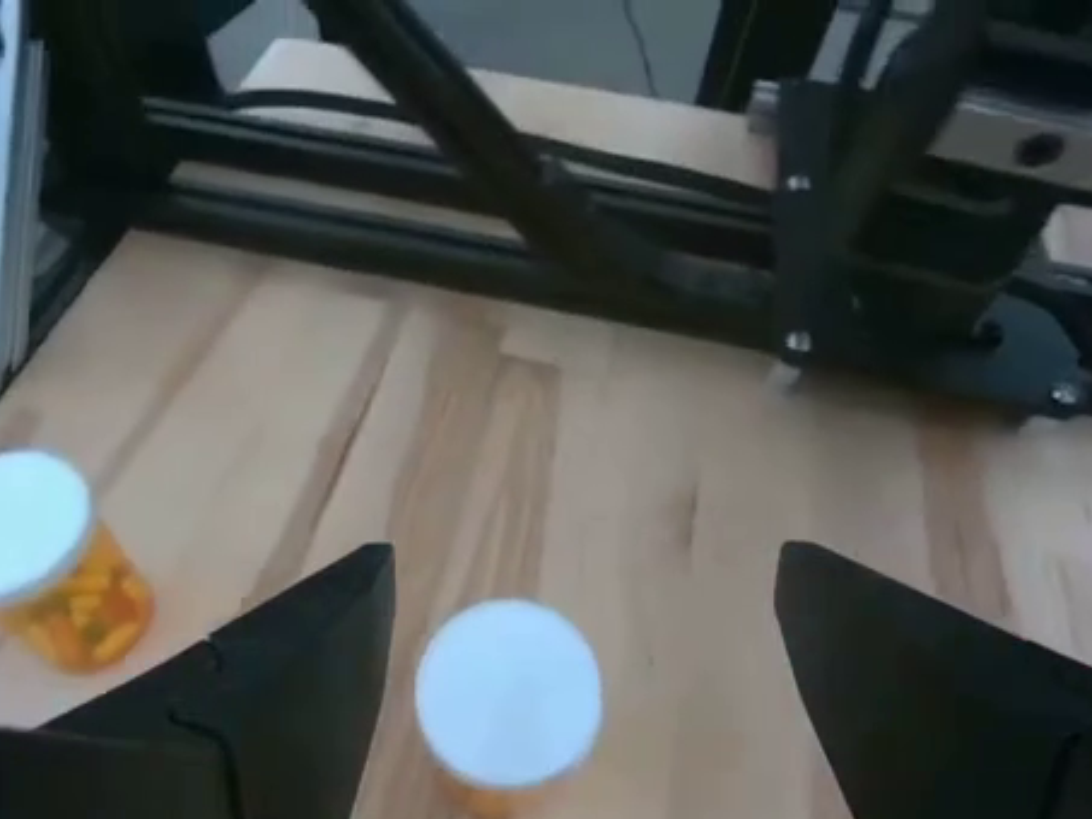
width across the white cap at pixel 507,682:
0.044m.
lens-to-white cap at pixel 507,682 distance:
0.187m.
